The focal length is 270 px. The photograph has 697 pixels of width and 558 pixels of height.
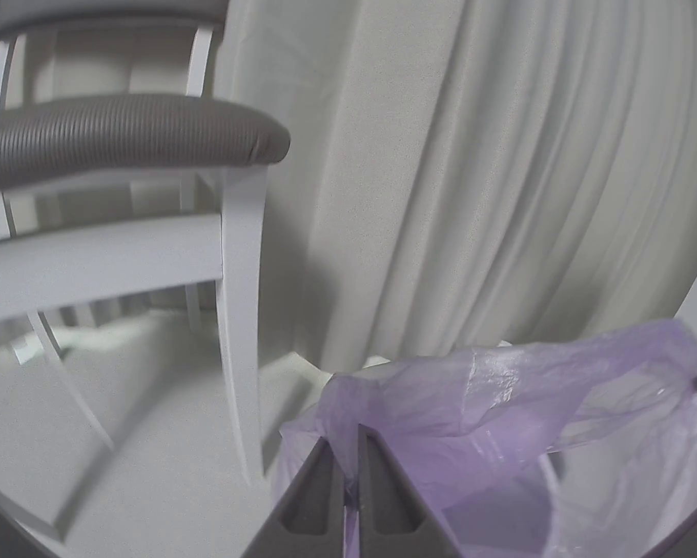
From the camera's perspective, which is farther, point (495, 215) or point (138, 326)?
point (138, 326)

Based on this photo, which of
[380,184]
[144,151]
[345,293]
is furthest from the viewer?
[345,293]

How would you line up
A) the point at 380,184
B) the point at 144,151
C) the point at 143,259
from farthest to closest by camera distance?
the point at 380,184 → the point at 143,259 → the point at 144,151

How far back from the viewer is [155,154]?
87 mm

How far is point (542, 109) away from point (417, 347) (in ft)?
1.537

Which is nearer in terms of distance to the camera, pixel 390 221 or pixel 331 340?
pixel 390 221

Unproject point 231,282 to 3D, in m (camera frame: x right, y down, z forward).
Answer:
(-0.073, 0.002, 0.158)

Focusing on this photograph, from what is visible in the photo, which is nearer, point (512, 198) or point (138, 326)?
point (512, 198)

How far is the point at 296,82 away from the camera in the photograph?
0.931 feet

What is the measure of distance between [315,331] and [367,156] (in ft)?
1.047

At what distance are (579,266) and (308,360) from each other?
739 millimetres

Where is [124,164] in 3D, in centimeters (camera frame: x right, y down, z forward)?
(-8.8, -4.6, 8.1)

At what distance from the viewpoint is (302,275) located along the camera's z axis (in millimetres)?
466

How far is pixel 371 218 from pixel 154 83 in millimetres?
452

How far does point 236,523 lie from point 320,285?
39.5 cm

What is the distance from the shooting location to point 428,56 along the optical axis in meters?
0.275

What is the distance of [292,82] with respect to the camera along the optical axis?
0.281m

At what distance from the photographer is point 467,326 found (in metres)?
0.538

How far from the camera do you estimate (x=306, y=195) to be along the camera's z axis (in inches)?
15.41

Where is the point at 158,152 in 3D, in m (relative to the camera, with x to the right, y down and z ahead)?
(-0.076, -0.052, 0.087)

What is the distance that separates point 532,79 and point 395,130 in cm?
23.4

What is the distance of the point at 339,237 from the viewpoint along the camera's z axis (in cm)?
41.5

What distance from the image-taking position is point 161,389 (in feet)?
1.350
